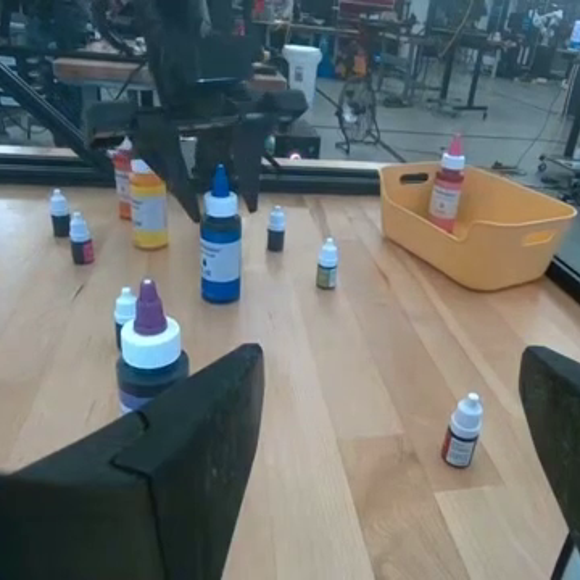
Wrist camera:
(1) Find the distance between the yellow bottle at (157, 239) and the camera. (Unit: inches) Roughly is fine.
Solution: Roughly 21 inches.
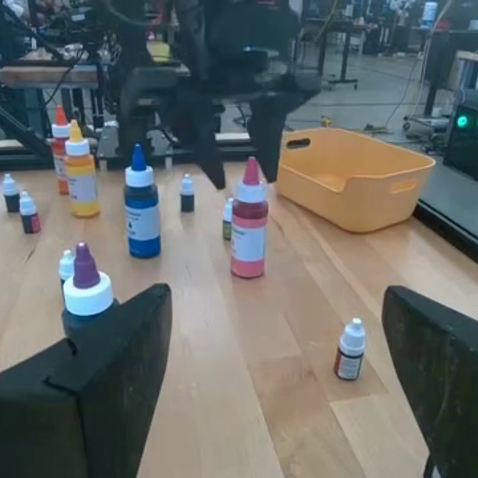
(2) Find the distance between the pink-red bottle at (250, 201) and the camera. (Unit: inches) Roughly is fine.
Solution: Roughly 16 inches.
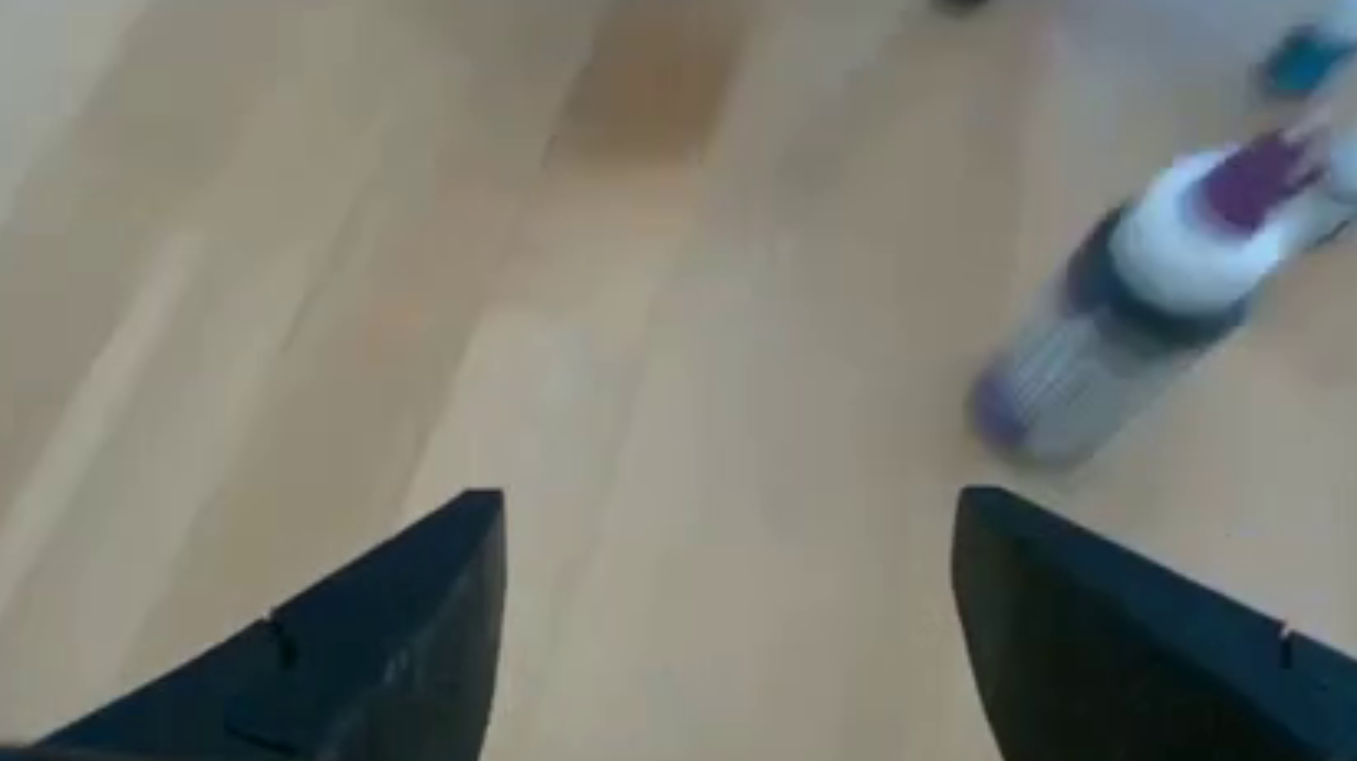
(3) Find the distance between the small bottle at (1174, 261) and the camera. (Unit: inches) Roughly is fine.
Solution: Roughly 8 inches.
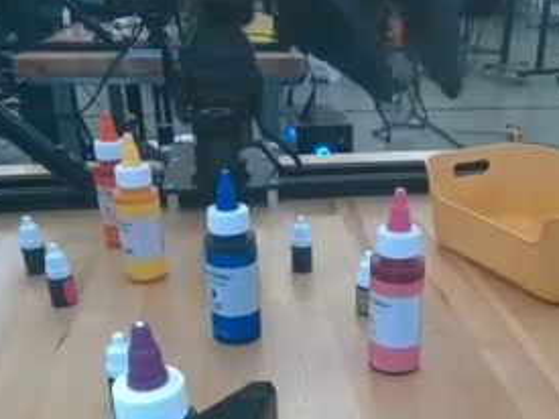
(4) Find the distance between the purple bottle at (153, 405) and the camera. (Unit: inches) Roughly is fine.
Solution: Roughly 10 inches.
